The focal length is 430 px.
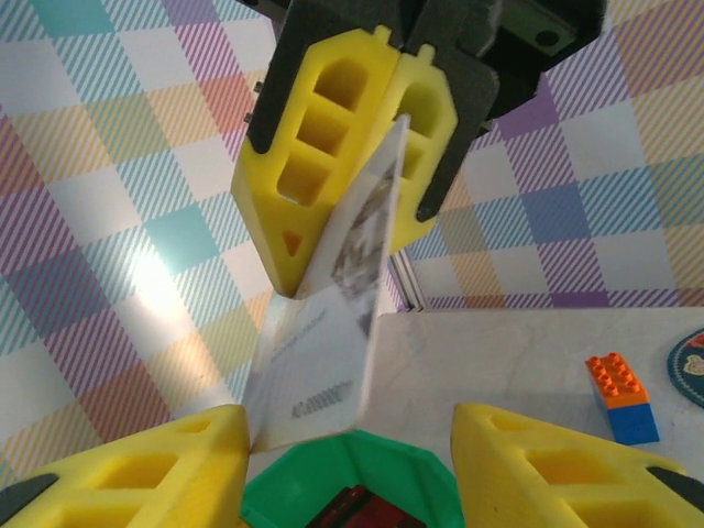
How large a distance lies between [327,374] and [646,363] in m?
0.50

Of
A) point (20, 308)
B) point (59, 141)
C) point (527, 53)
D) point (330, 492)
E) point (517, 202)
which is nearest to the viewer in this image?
point (527, 53)

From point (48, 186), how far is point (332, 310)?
0.62 m

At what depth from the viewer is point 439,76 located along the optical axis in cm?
9.8

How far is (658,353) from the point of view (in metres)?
0.45

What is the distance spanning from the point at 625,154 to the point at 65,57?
758mm

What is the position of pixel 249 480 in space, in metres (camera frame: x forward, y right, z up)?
(0.524, -0.118, -0.262)

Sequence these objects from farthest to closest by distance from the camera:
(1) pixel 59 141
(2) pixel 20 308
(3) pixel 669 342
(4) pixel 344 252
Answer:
(1) pixel 59 141
(2) pixel 20 308
(3) pixel 669 342
(4) pixel 344 252

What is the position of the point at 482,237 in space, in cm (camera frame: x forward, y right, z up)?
(77.3, 24.4, 5.1)

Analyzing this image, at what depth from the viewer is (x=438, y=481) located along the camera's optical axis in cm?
32.3

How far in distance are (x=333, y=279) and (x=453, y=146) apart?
0.05 m

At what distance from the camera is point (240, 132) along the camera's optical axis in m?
0.73

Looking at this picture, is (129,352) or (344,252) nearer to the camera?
(344,252)

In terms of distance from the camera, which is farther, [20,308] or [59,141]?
[59,141]

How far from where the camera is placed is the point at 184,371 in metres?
0.63

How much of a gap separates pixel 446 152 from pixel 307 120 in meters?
0.03

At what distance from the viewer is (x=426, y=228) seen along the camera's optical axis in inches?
4.26

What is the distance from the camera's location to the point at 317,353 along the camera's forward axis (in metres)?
0.07

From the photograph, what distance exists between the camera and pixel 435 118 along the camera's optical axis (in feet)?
0.34

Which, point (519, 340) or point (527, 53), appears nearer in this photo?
point (527, 53)

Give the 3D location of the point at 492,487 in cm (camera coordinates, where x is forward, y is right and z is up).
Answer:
(7.1, 2.4, -3.7)

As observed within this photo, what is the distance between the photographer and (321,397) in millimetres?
65

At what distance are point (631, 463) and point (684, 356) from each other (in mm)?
475
